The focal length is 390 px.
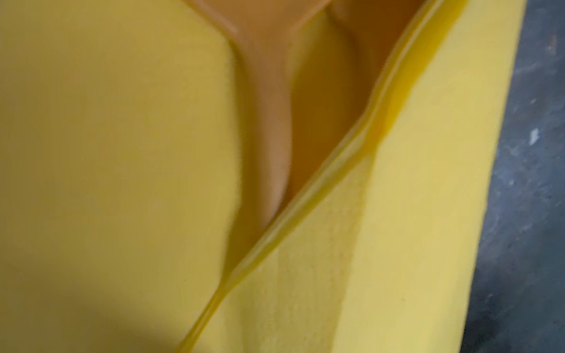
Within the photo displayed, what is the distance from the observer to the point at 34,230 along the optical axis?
60mm

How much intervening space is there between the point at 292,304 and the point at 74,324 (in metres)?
0.05

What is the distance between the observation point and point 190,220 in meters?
0.07

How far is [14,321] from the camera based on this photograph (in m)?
0.06

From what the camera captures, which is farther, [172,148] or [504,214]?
[504,214]

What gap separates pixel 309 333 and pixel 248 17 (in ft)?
0.21

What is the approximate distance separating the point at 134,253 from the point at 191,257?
1.2 centimetres

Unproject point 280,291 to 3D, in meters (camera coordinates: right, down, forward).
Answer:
(-0.001, 0.024, 0.085)

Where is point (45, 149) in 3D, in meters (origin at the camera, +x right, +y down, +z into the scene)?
(-0.039, -0.004, 0.058)

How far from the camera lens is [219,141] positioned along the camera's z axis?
7.2 cm

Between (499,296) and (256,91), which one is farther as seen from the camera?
(499,296)

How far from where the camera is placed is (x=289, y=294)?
85 mm

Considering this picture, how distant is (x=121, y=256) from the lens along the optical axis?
2.71 inches

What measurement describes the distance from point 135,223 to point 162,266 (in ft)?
0.03

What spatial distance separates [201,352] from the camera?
0.270 ft

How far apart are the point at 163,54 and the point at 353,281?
0.06m

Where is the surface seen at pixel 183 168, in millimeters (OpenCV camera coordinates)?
(-19, -1, 71)

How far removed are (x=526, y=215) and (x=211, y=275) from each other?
0.12 meters

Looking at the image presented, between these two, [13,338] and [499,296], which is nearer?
[13,338]

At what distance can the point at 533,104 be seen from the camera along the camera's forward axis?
0.13 meters

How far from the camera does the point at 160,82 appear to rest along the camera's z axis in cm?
6.5
